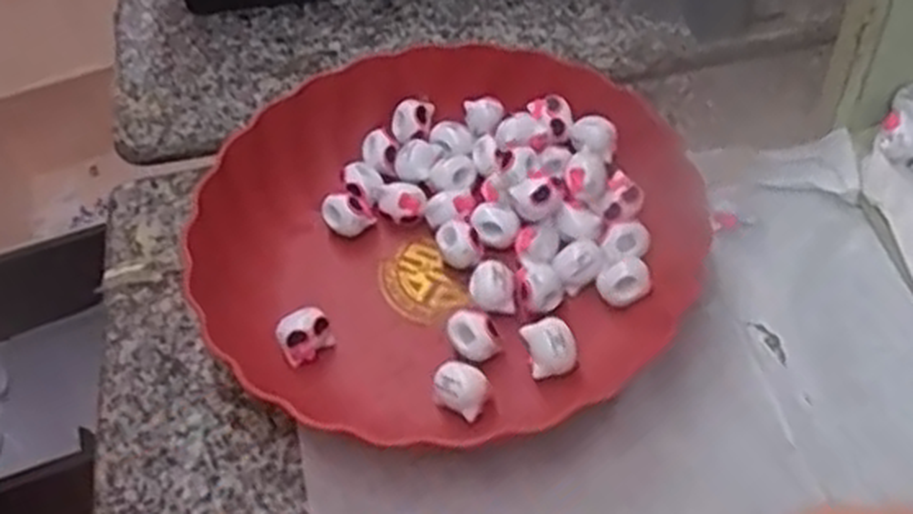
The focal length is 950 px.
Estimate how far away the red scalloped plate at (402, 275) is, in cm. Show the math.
Edges: (182, 246), (711, 246)
True span: about 26.7 cm
Span in pixels = 711 - 182 = 529 px
Distance = focal length * true span / span in pixels = 950 * 26.7 / 529 = 47.9 cm
